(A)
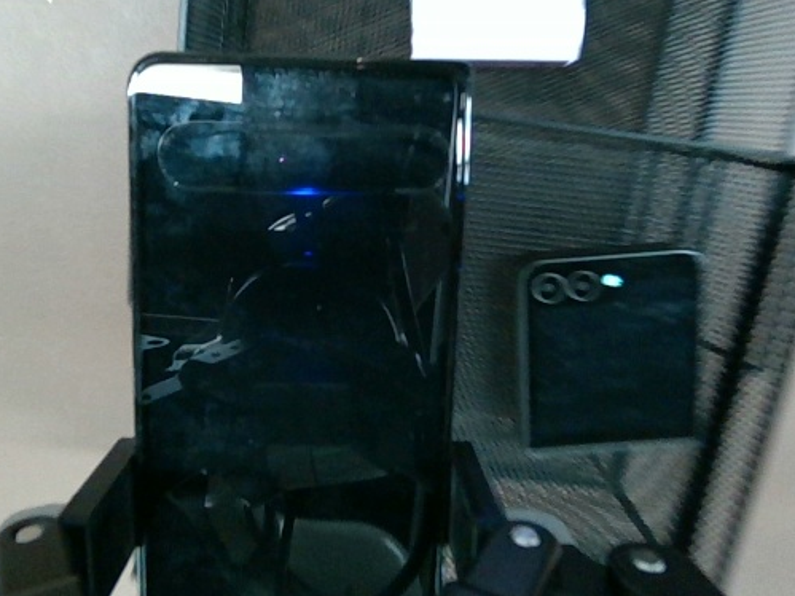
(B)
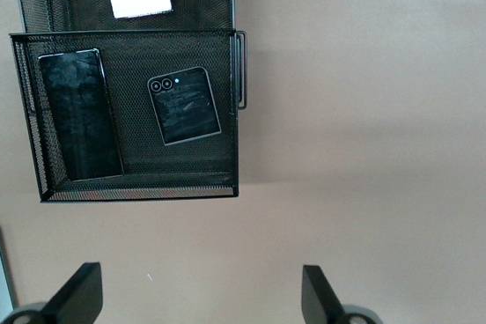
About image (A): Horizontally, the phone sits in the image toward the right.
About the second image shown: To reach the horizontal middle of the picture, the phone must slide right.
